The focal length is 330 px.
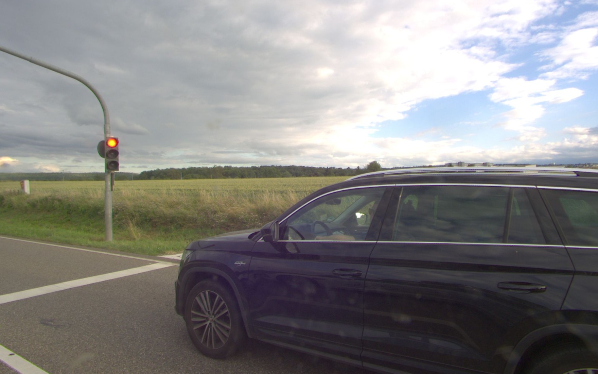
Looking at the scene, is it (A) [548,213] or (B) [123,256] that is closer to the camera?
(A) [548,213]

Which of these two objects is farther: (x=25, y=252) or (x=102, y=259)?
(x=25, y=252)

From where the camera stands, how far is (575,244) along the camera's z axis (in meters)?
1.85

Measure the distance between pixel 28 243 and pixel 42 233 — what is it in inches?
108

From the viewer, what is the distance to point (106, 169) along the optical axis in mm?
11349

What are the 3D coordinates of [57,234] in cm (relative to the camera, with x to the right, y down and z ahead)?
(-888, 168, 1210)

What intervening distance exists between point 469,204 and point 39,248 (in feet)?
37.0

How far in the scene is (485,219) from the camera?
213cm

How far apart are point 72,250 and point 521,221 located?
34.5ft

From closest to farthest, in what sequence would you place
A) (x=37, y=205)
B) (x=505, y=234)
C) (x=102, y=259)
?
(x=505, y=234) < (x=102, y=259) < (x=37, y=205)

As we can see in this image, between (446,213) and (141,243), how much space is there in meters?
9.66

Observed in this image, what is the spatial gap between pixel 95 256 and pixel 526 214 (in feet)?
29.6

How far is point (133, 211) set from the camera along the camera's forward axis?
1540cm

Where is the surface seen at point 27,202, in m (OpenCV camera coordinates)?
(-18.84, 1.05, 22.82)

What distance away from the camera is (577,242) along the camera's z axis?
179 centimetres

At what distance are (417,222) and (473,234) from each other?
1.29 feet

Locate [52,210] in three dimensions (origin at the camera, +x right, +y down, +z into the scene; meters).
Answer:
(-15.39, 1.44, 20.56)

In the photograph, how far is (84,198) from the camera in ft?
65.3

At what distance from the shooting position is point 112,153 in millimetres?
11302

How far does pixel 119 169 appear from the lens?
11476 millimetres

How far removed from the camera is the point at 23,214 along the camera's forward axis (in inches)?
862

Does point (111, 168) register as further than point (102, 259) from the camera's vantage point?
Yes

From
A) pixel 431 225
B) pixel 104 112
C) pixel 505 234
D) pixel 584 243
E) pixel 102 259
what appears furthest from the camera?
pixel 104 112
